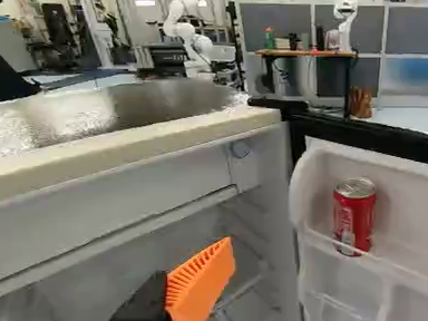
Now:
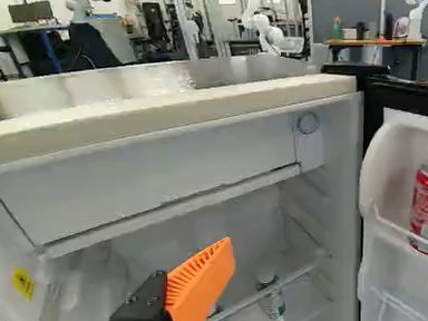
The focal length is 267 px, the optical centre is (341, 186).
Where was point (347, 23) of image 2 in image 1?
[279, 33]
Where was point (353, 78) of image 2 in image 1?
[278, 111]
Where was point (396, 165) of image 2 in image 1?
[319, 184]
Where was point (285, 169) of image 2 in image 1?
[222, 192]
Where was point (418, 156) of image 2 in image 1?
[336, 175]
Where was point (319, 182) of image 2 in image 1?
[257, 199]
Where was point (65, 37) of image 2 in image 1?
out of view
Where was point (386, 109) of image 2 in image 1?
[307, 137]
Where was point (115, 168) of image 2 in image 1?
[43, 210]
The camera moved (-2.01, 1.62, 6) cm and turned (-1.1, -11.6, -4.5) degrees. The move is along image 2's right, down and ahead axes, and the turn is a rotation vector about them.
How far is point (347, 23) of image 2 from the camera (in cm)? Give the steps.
Same point in image 1: (279, 33)
Lens distortion: small
Without the rotation = (279, 33) rotated by (1.1, 11.6, 4.5) degrees = (346, 27)
Parallax in y = 27 − 23 = 4 px, too small to triangulate
Depth by eye ≈ 306.6 cm
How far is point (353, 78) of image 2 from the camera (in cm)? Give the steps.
Same point in image 1: (278, 111)
Lens distortion: small
Without the rotation = (278, 111) rotated by (1.1, 11.6, 4.5) degrees = (339, 105)
Parallax in y = 105 − 78 = 27 px
Pixels from centre = 105 − 186 = -81 px
Depth = (focal length × move down − pixels from centre × move ahead) ÷ parallax = (267 × 1.62 − (-81) × 6) ÷ 27 = (432.54 − (-486)) ÷ 27 = 918.54 ÷ 27 = 34.0 cm
